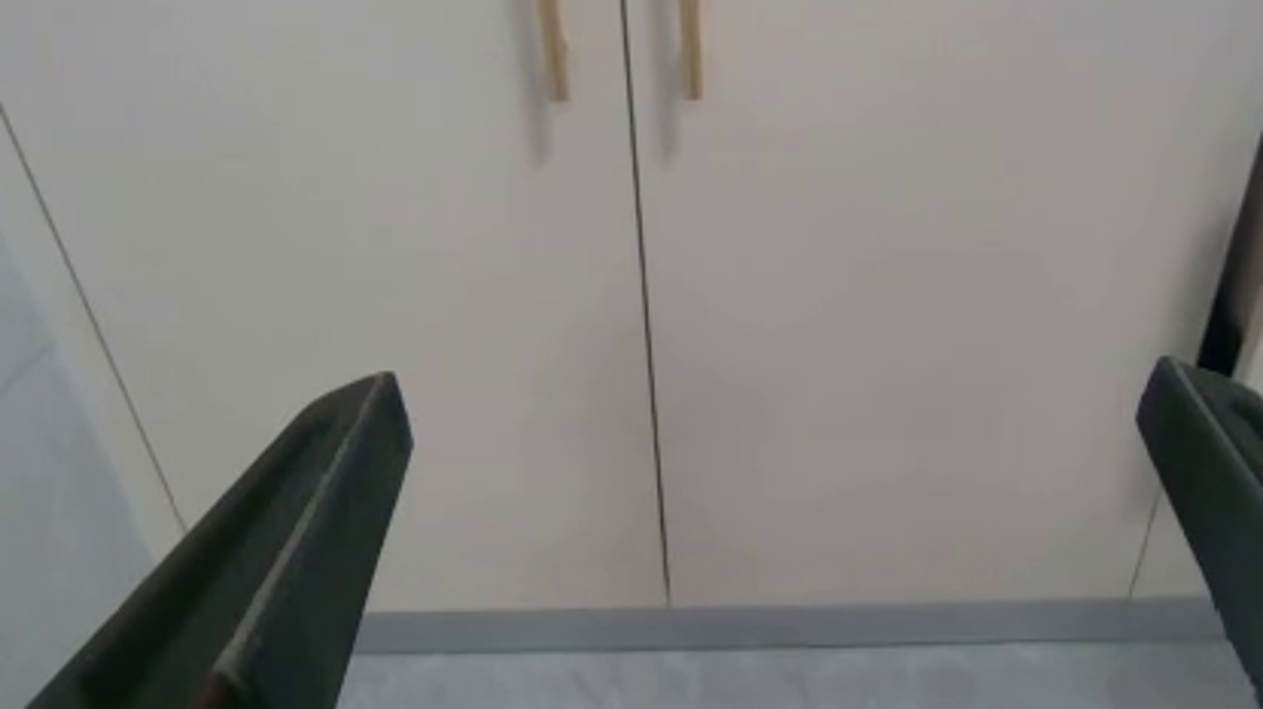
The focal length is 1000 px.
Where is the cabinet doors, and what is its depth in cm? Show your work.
Position in the image: (619, 220)
Edges: (65, 261), (633, 218)
Size in the image = √((633 − 65)² + (261 − 218)²) = 570 px
Physical size ≈ 39.3 cm
Distance = focal length × physical size / size in the image = 1000 × 39.3 / 570 = 68.9 cm
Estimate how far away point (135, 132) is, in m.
0.631
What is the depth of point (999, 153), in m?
0.661
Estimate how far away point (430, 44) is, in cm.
60.7
